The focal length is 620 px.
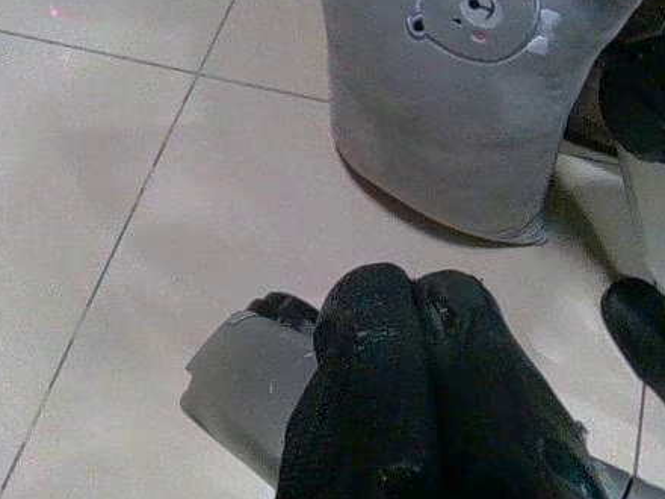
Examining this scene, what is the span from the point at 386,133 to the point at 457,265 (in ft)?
0.637

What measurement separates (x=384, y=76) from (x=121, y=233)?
391 millimetres

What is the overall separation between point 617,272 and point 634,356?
9.5 cm

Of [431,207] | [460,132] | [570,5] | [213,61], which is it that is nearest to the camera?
[570,5]

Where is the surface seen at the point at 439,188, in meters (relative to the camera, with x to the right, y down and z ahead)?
(0.101, -0.058, 0.579)

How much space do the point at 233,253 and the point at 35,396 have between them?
0.252m

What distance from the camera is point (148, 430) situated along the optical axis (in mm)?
637

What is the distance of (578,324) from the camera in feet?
2.108

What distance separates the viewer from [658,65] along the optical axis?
0.397 meters

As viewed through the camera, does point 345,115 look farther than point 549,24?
Yes

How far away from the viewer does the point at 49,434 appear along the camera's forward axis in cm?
64.4

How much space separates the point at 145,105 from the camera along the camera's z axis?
779 millimetres

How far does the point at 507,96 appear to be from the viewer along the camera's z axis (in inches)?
17.11

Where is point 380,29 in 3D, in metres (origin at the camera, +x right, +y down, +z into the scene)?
(0.035, -0.157, 0.440)

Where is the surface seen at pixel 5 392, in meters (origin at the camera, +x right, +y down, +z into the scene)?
(-0.340, 0.149, 0.662)

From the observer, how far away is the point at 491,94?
0.436m

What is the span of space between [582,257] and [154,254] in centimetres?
47.4

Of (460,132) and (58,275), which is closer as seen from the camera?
(460,132)

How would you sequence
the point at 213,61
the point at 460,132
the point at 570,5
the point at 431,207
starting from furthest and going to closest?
the point at 213,61 → the point at 431,207 → the point at 460,132 → the point at 570,5

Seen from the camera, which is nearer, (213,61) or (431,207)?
(431,207)

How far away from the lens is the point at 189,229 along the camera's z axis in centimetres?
71.5

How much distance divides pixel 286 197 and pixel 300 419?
2.145 feet

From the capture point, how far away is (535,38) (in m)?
0.386
